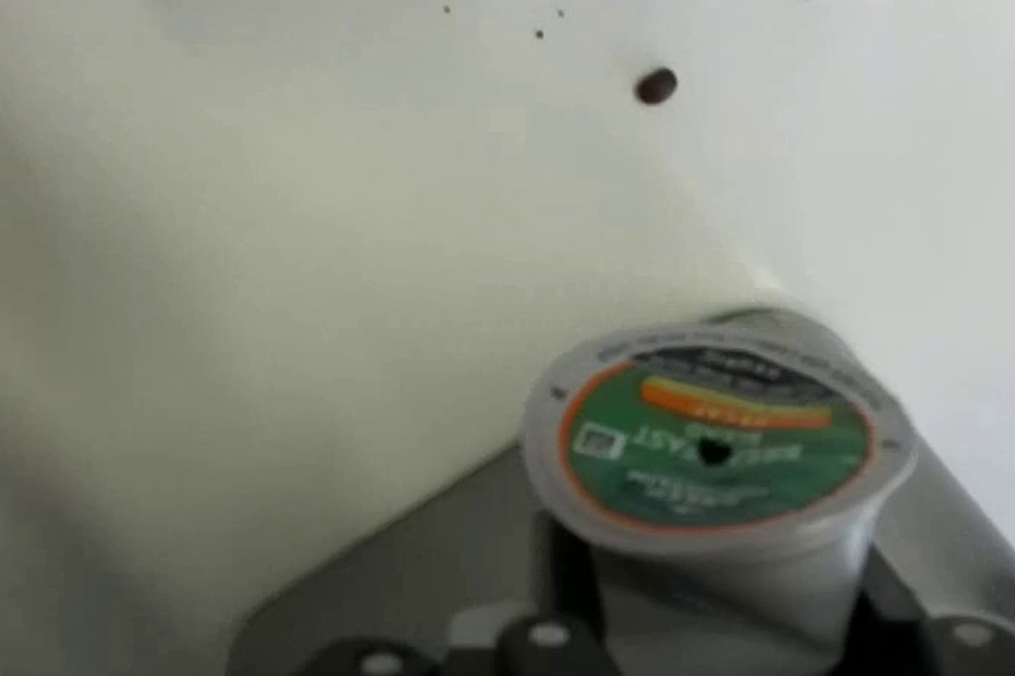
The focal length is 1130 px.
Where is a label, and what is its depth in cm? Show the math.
Location: (712, 442)
Edge pixels: (559, 444), (872, 429)
Apparent size = √((872 − 559)² + (444 − 429)²) = 313 px
Physical size ≈ 4.0 cm
Distance = focal length × physical size ÷ apparent size = 1130 × 4.0 ÷ 313 = 14.4 cm
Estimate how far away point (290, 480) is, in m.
0.358
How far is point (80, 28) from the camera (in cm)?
27.9
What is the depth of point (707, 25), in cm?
29.6
